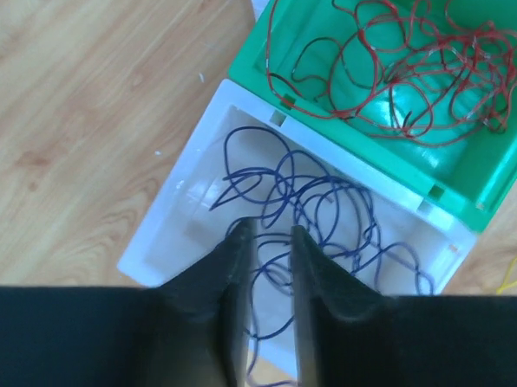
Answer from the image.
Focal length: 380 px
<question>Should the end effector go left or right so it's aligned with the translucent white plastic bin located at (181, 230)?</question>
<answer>It's left for the translucent white plastic bin located at (181, 230).</answer>
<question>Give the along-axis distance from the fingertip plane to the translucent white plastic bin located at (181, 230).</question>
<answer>Looks like 36 mm.</answer>
